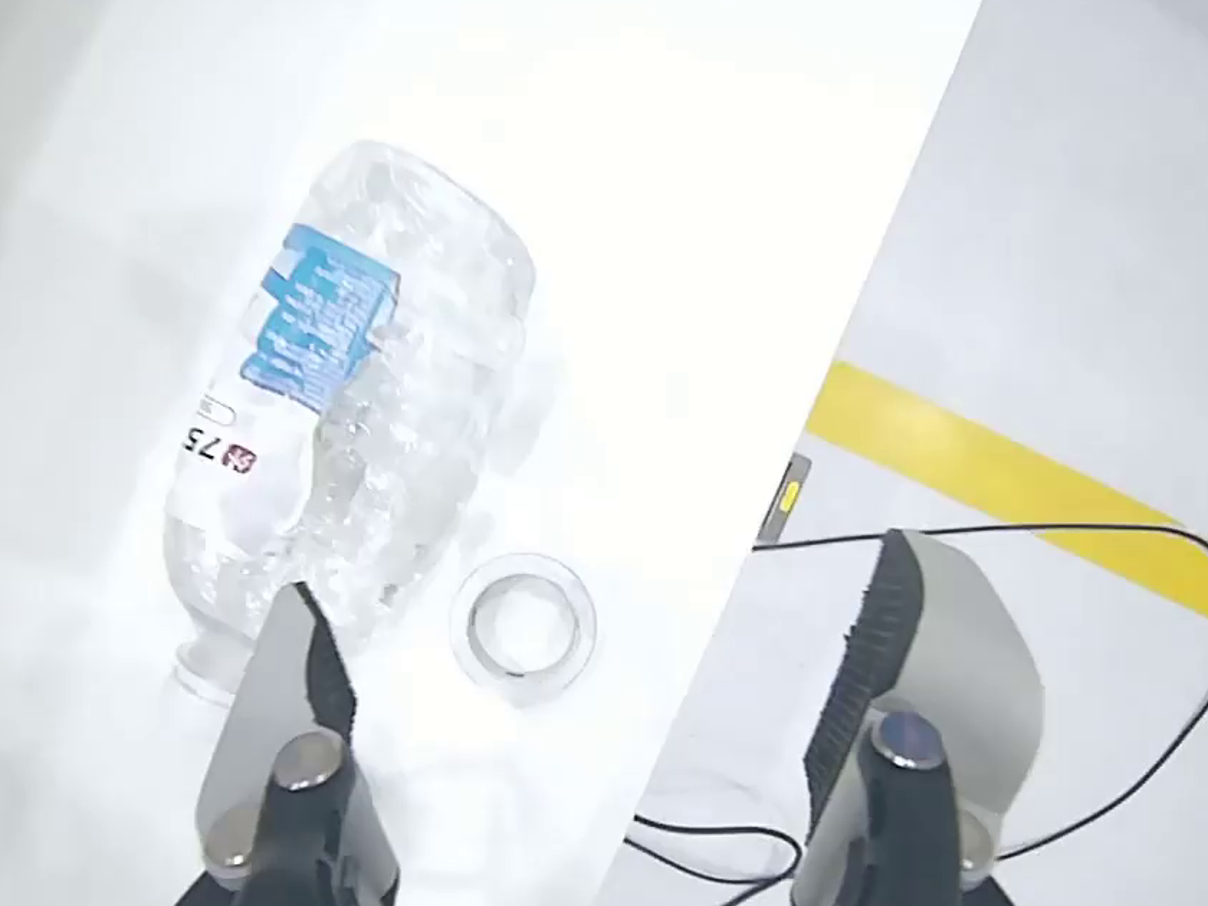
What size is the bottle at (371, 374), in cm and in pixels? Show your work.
Real span ≈ 16.3 cm
Opposite edges: (210, 693), (465, 190)
Apparent span = sqrt((465 - 210)^2 + (693 - 190)^2) = 564 px
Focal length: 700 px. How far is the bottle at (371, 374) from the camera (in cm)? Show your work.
Depth = focal length * real span / apparent span = 700 * 16.3 / 564 = 20.2 cm
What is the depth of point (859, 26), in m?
0.25
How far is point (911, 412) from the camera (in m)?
0.85
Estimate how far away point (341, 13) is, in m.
0.23
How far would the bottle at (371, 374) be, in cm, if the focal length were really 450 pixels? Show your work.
Depth = focal length * real span / apparent span = 450 * 16.3 / 564 = 13.0 cm
